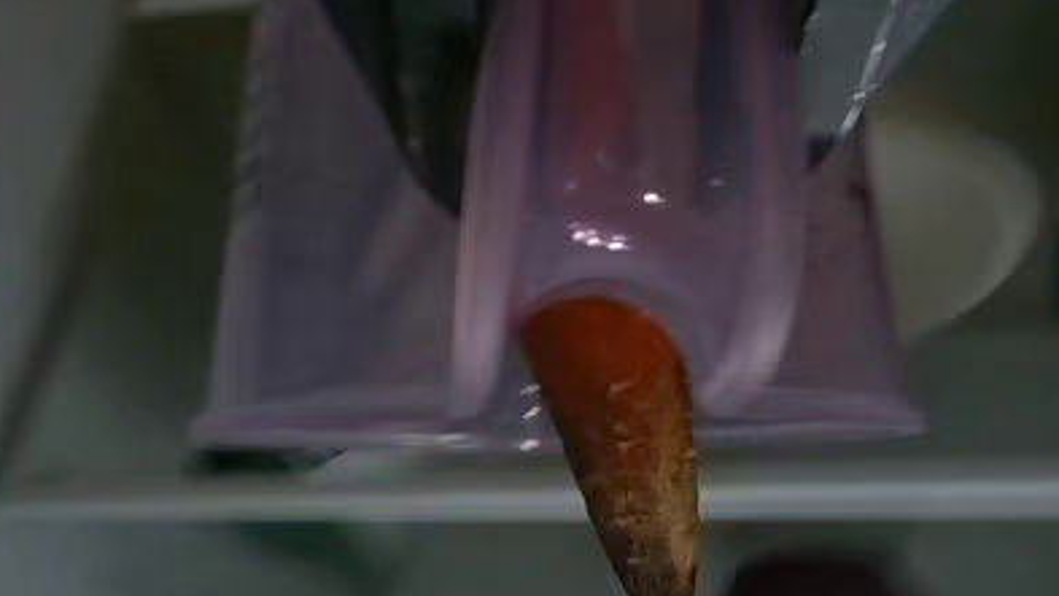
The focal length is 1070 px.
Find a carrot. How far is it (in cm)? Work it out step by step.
Location: (618, 438)
Edges: (581, 298), (694, 584)
Apparent size = √((694 − 581)² + (584 − 298)²) = 308 px
Physical size ≈ 2.2 cm
Depth = focal length × physical size ÷ apparent size = 1070 × 2.2 ÷ 308 = 7.6 cm
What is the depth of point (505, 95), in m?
0.07
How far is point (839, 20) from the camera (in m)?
0.07
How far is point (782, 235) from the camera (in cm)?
7.4
